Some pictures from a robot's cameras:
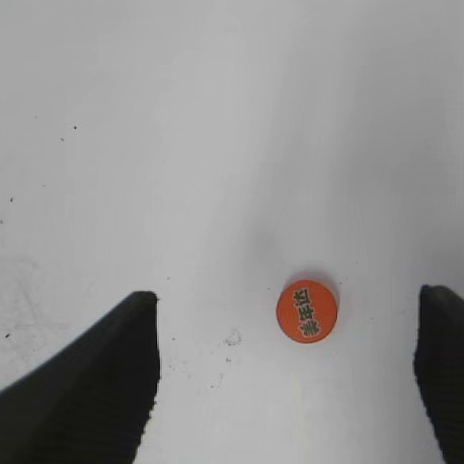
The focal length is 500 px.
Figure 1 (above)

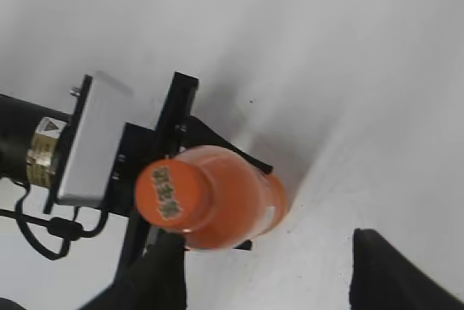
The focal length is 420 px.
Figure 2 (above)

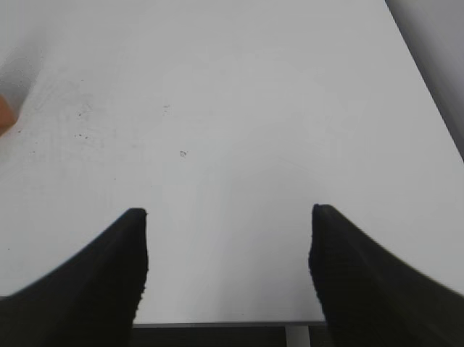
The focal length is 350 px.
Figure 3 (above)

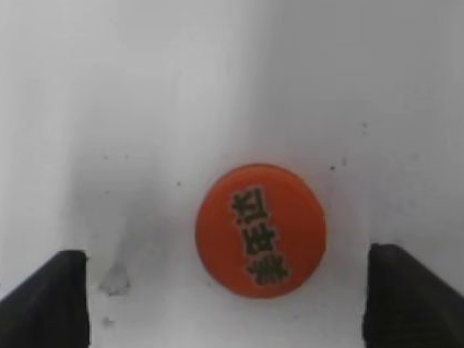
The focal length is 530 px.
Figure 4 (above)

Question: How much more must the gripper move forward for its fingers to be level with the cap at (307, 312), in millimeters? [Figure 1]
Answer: Approximately 88mm.

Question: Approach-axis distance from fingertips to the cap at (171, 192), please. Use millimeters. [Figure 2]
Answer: Approximately 60mm.

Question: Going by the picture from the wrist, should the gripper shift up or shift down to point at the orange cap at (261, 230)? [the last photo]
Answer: Up.

